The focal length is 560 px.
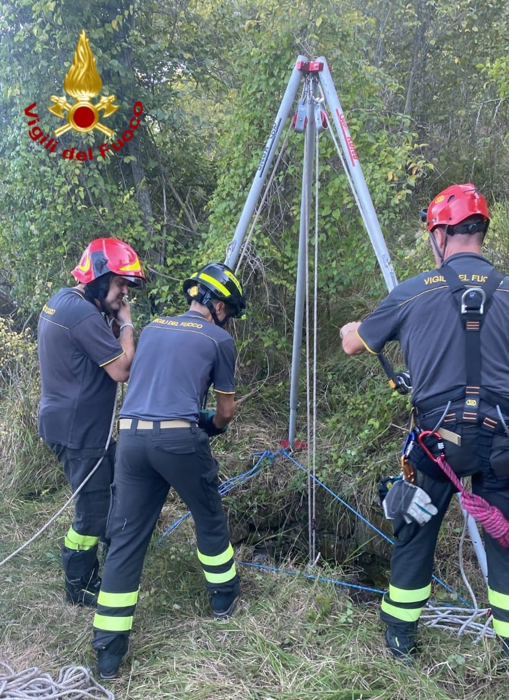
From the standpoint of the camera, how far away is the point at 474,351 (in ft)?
8.37

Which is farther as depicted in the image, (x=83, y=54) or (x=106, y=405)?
(x=83, y=54)

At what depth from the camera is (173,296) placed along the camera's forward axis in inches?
253

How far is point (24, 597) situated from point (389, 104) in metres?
8.26

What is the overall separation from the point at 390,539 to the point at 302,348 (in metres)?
2.37

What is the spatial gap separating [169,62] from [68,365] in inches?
190

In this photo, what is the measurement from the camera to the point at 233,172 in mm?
5492

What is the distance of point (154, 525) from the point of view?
10.0ft

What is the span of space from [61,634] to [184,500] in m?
1.14

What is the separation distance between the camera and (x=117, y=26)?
19.4 feet

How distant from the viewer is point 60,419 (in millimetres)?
3402

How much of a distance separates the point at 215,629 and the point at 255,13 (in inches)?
266

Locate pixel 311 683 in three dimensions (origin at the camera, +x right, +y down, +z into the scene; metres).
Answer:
(0.28, 1.64, 2.75)

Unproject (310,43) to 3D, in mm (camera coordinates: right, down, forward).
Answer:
(506, -2784, 5070)

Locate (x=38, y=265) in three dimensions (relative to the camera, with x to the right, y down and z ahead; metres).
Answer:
(-2.44, -0.96, 6.29)

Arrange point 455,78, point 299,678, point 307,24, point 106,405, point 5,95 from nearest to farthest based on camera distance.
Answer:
point 299,678, point 106,405, point 307,24, point 5,95, point 455,78

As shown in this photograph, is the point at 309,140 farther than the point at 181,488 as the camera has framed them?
Yes

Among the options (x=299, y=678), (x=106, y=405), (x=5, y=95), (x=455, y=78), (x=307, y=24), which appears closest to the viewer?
(x=299, y=678)

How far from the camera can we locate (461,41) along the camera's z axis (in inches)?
332

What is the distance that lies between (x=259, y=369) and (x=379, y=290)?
61.3 inches

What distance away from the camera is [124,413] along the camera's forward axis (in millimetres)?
3025

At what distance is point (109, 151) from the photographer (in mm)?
6219
